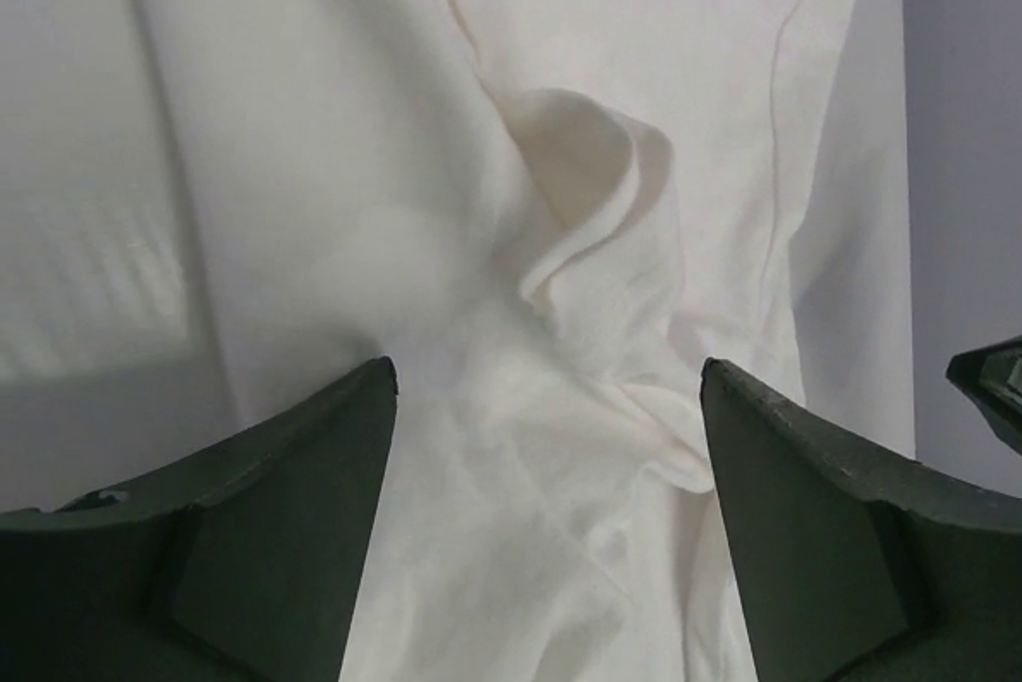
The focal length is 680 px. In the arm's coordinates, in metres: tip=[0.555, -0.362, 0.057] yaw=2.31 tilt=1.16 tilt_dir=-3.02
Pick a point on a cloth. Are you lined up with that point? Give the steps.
Cloth: pixel (498, 117)
Going straight down, the gripper lands at: (458, 362)
Gap right in the image ≈ 0.006 m
Gap up in the image ≈ 0.060 m
Image right, in the arm's axes = (cos(yaw), sin(yaw)) = (cos(2.31), sin(2.31)) = (-0.674, 0.739)
Image up, in the arm's axes = (-sin(yaw), cos(yaw)) = (-0.739, -0.674)
Move = gap right × image right + gap up × image up = 0.006 × (-0.674, 0.739) + 0.060 × (-0.739, -0.674) = (-0.048, -0.036) m
Goal = tip + move = (0.555, -0.362) + (-0.048, -0.036) = (0.507, -0.398) m
Length of the move = √((-0.048)² + (-0.036)²) = 0.060 m
Lined up (within 0.02 m)? 0.060 ≥ 0.02, so no
